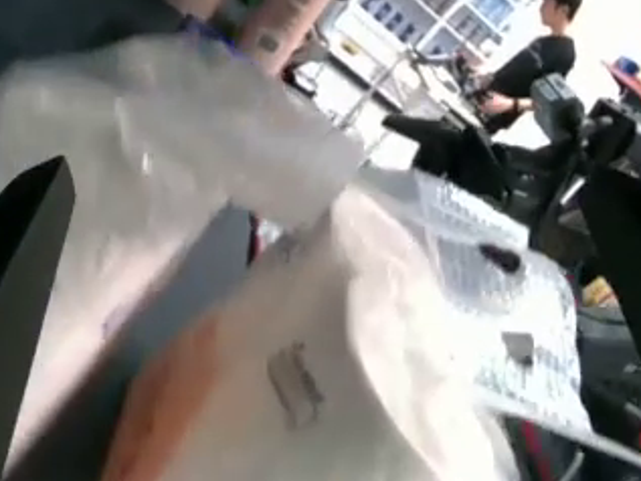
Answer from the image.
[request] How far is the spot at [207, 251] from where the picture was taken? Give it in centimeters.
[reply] It's roughly 49.3 centimeters from the lens.
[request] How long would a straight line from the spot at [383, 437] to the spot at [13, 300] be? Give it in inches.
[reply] 5.3 inches or so.
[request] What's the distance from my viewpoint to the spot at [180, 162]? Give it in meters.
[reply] Roughly 0.169 meters from the viewpoint.
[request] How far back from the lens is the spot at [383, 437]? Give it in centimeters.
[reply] Close to 20.0 centimeters.
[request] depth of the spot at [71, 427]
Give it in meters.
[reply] Roughly 0.306 meters from the viewpoint.
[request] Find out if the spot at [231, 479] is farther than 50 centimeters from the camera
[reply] no
